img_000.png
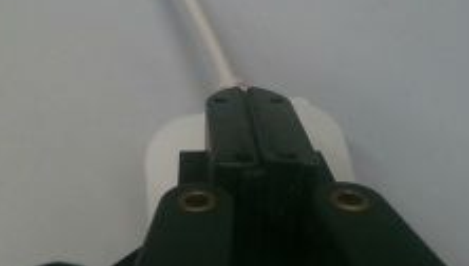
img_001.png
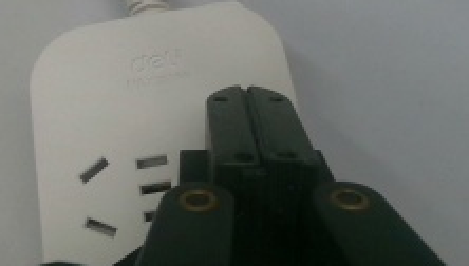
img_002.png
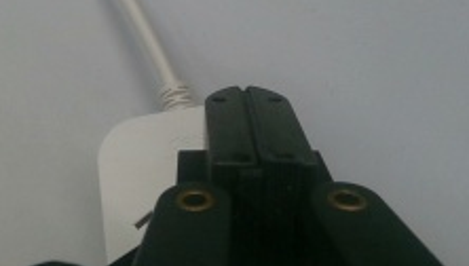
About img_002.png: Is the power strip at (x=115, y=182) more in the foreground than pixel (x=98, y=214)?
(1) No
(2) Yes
2
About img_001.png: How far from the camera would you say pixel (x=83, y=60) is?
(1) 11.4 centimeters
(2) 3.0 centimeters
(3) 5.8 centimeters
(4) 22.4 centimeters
1
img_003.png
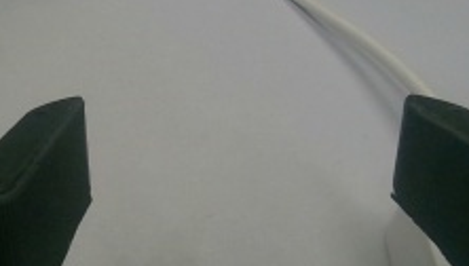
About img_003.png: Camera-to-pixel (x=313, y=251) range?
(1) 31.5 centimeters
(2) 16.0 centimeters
2
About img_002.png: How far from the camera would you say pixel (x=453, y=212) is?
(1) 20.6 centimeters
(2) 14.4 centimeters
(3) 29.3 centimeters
1
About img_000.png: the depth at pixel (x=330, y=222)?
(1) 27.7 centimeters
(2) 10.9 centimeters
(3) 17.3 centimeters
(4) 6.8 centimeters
4
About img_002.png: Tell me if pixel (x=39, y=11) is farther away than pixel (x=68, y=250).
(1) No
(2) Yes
2
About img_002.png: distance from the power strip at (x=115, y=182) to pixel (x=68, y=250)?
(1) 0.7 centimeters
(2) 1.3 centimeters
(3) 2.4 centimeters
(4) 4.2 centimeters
4
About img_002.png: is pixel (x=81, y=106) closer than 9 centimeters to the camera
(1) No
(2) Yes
1
